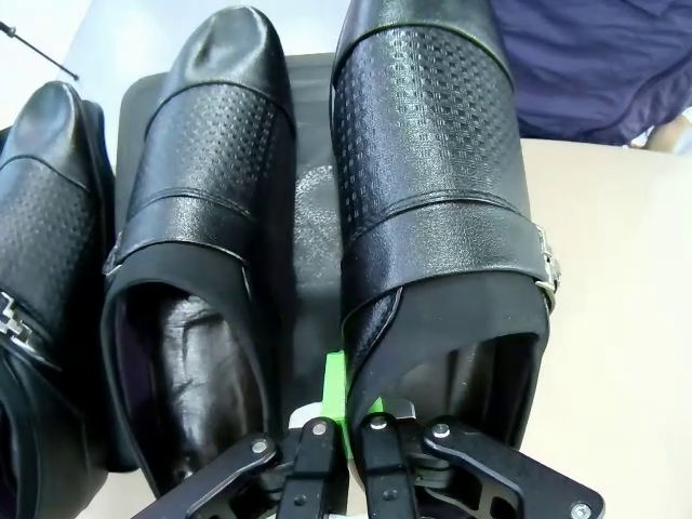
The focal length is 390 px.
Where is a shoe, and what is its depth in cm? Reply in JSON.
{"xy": [446, 308], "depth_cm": 9.3}
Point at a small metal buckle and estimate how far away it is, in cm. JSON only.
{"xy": [548, 287], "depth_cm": 10.2}
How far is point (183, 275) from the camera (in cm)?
12.0
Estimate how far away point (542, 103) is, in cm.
34.4
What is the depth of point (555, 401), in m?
0.293
